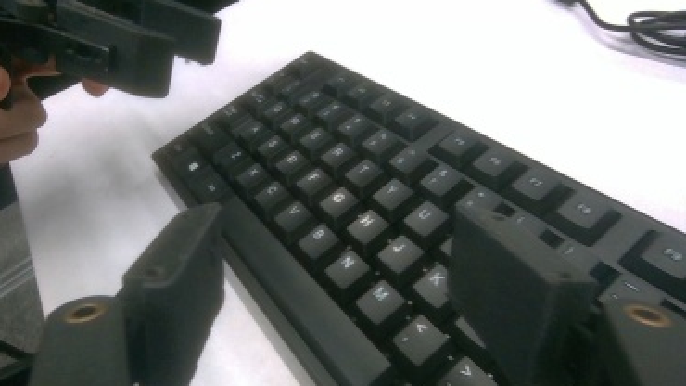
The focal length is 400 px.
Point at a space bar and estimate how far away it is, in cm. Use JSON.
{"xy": [353, 359], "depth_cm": 13.6}
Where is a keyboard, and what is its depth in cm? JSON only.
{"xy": [340, 169], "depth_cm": 19.3}
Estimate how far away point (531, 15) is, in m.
0.274
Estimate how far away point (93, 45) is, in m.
0.141
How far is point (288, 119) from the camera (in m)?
0.228
